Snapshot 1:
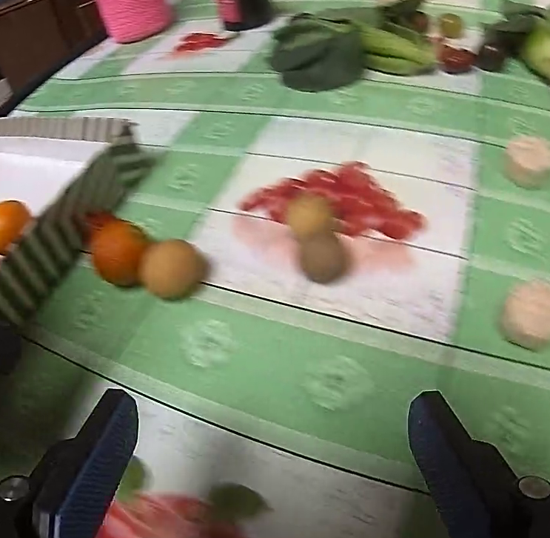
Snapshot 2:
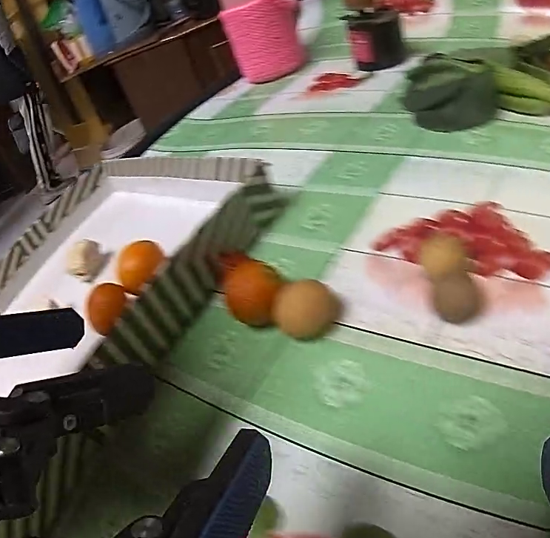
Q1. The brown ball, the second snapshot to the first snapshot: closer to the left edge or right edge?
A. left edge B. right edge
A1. A

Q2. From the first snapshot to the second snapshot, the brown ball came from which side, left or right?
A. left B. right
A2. A

